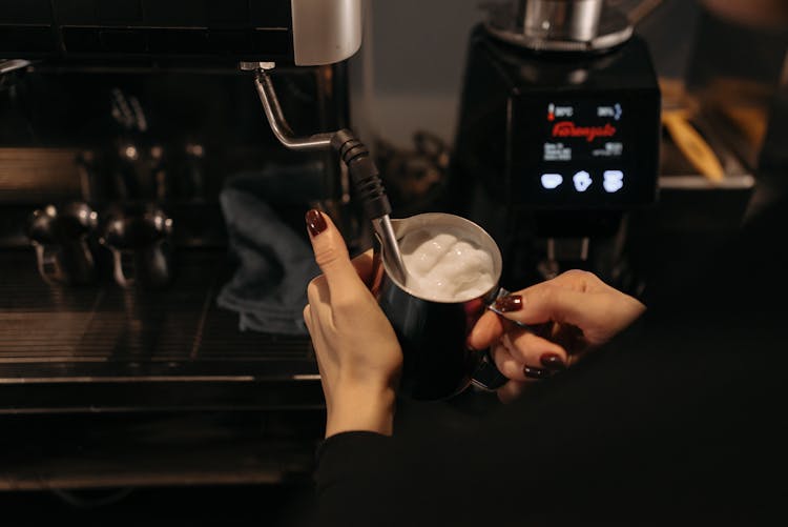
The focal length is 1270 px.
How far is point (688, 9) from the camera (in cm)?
146.7
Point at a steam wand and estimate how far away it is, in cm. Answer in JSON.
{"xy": [347, 155], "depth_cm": 88.2}
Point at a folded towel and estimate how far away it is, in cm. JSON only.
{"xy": [265, 262], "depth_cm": 123.0}
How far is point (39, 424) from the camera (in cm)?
116.4
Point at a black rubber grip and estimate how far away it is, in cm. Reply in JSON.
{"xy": [363, 174], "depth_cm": 86.6}
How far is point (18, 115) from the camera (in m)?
1.211
